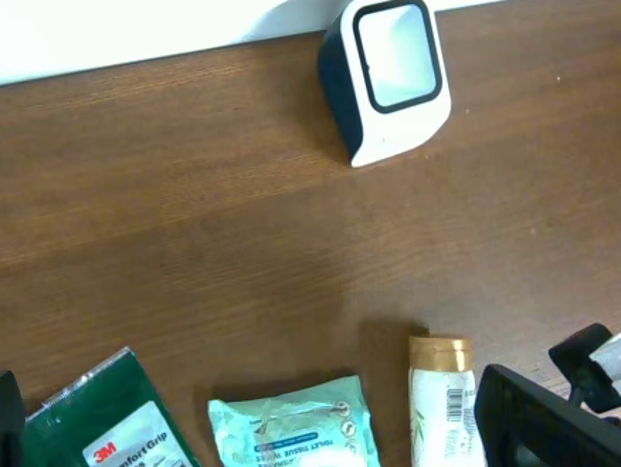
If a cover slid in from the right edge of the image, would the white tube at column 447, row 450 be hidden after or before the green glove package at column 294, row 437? before
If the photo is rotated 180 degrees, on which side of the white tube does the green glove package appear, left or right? right
